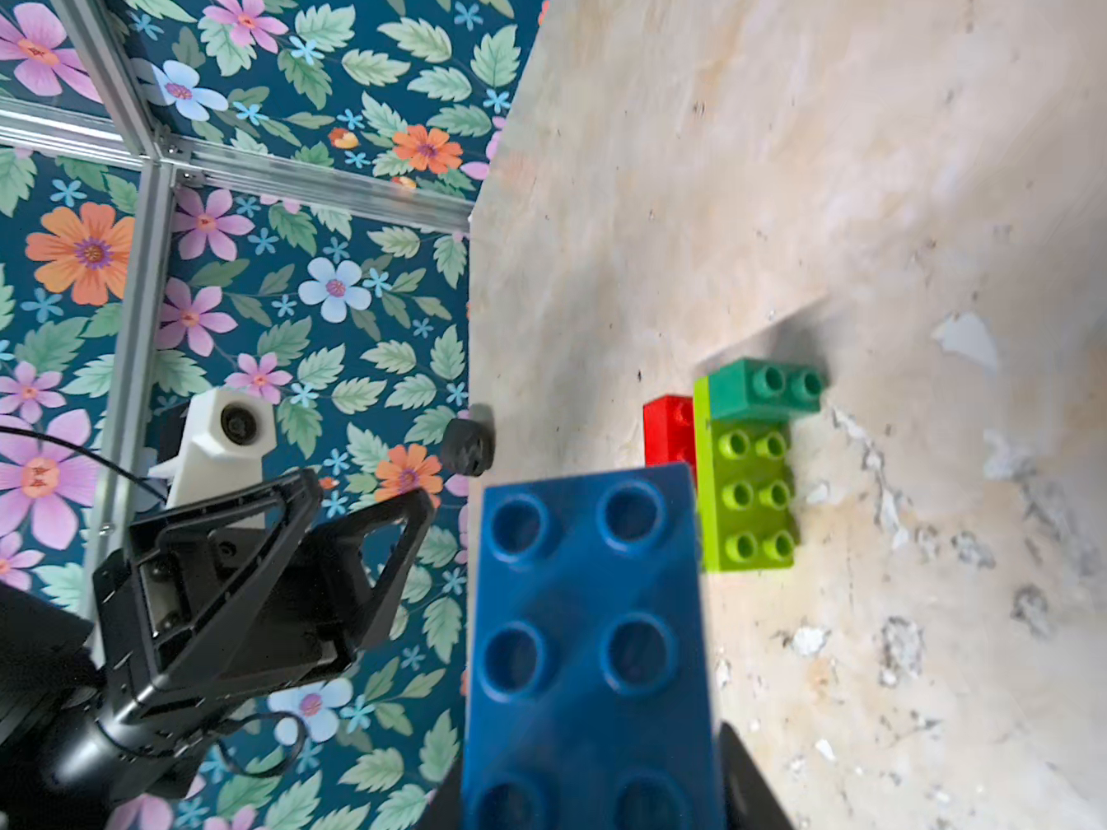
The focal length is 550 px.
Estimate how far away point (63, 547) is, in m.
0.610
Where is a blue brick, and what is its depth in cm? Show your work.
Location: (591, 769)
Edge pixels: (469, 705), (710, 702)
Size in the image = √((710 - 469)² + (705 - 702)²) = 241 px
Real size ≈ 2.9 cm
Distance = focal length · real size / size in the image = 550 · 2.9 / 241 = 6.6 cm
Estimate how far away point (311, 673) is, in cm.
25.7
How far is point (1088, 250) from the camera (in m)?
0.119
